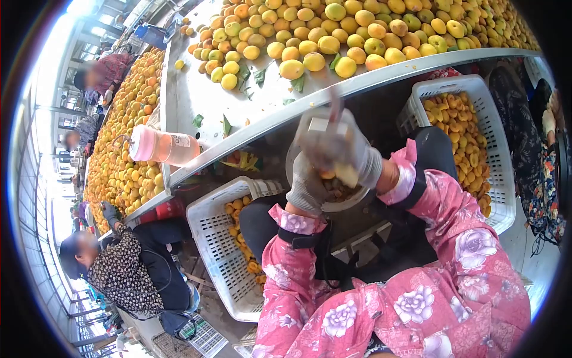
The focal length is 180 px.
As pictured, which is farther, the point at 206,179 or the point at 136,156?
the point at 206,179

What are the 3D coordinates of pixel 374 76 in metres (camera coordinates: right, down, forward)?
(0.134, -0.160, 0.241)

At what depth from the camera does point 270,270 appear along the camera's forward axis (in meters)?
0.290

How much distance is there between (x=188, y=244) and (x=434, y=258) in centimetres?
126.2

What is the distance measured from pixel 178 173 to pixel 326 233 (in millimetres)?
356

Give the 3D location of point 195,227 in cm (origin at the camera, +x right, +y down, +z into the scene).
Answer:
(-39.1, 20.7, 64.6)

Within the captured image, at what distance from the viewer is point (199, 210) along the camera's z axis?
0.675 m

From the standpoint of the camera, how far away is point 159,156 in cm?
34.9

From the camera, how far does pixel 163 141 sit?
366 millimetres

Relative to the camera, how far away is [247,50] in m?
0.352

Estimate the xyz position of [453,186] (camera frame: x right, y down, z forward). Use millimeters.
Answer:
(234, 15, 187)

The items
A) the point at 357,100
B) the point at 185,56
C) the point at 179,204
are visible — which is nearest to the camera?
the point at 185,56

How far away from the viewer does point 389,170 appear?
0.675 feet

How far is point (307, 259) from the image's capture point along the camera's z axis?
29.3cm

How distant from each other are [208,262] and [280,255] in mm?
509

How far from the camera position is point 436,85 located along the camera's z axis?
1.185 ft

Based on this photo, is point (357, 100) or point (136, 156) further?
point (357, 100)

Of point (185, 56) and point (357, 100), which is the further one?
point (357, 100)

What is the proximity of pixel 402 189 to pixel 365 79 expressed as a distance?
179mm

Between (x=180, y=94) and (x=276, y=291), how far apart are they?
2.054ft

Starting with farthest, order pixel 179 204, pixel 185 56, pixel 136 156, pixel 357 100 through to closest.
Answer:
pixel 179 204 > pixel 357 100 > pixel 185 56 > pixel 136 156

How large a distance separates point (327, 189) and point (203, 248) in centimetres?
60.4

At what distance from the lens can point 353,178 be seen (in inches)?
7.83
